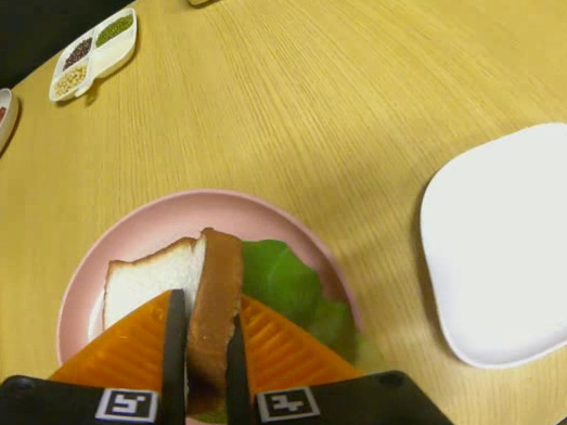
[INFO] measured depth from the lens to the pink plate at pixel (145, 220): 0.22 meters
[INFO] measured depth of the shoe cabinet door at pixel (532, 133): No shoe cabinet door in this image
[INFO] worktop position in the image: (350, 69)
